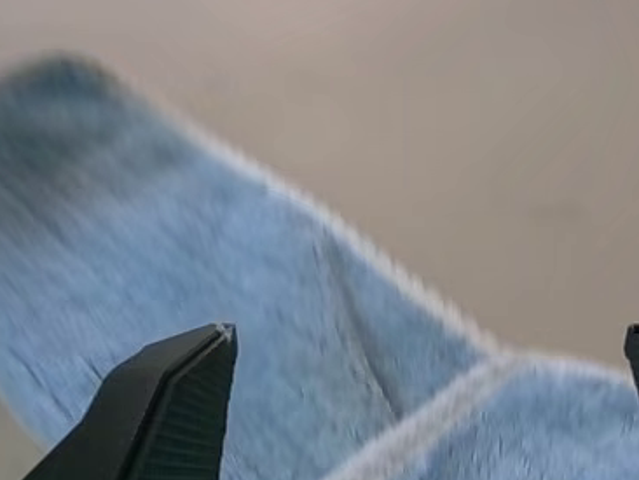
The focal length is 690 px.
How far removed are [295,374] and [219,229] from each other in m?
0.064

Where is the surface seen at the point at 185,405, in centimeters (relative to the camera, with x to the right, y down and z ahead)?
(-1.5, 1.9, 7.9)

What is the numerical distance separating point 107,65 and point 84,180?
0.088m

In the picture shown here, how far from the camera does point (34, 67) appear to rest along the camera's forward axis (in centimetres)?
28.6

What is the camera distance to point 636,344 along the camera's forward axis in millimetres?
98

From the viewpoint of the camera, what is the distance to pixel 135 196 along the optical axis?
0.245 metres

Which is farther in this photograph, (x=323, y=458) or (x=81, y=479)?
(x=323, y=458)

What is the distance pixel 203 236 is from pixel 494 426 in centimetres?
11.2

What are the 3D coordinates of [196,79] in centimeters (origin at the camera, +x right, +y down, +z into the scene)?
(-5.3, -6.9, 30.3)

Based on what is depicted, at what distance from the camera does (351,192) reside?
246 millimetres

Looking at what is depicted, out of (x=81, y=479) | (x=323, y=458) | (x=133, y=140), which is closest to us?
(x=81, y=479)

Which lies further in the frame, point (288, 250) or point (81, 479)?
point (288, 250)

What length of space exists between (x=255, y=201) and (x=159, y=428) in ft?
0.559

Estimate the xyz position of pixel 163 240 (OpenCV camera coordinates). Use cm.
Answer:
(-5.1, 0.0, 22.9)

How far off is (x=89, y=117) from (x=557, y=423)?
20.5 centimetres

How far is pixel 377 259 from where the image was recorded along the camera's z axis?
0.221m

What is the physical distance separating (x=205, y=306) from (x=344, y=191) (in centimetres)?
6.8

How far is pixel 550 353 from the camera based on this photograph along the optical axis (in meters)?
0.191

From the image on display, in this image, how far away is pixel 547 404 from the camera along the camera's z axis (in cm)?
17.3

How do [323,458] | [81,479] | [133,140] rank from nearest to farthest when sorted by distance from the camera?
[81,479] → [323,458] → [133,140]

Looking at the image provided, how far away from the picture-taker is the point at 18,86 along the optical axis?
280 mm

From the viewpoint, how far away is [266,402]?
0.183 m

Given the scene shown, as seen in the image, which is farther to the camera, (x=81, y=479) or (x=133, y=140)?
(x=133, y=140)
